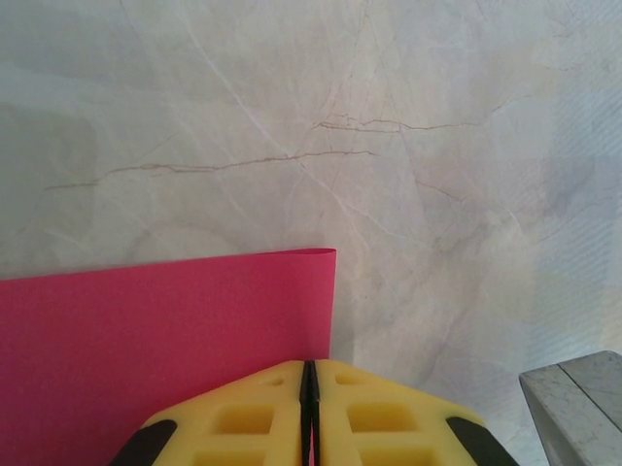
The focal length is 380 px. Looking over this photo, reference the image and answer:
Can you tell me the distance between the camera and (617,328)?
0.290 m

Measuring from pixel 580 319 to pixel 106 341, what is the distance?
0.262 metres

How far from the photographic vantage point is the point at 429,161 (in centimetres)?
11.6

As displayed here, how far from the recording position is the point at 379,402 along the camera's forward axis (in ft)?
0.228

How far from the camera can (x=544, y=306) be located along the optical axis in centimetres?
19.0

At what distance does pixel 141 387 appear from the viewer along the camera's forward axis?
7.1 centimetres

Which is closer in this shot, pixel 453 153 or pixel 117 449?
pixel 117 449

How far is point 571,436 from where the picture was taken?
0.075 m

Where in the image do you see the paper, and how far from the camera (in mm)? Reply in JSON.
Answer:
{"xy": [147, 340], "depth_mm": 70}

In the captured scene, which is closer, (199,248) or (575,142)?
(199,248)

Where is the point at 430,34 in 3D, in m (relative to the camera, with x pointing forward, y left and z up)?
(0.110, -0.036, 0.058)

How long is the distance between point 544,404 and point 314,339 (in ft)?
0.176

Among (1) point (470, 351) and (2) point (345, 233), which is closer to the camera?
(2) point (345, 233)

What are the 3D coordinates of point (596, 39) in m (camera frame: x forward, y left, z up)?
(0.189, -0.145, 0.098)

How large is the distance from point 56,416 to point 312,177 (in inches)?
2.64

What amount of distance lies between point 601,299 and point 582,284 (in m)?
0.045

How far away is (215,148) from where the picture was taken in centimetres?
7.4

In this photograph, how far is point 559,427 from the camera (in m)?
0.078
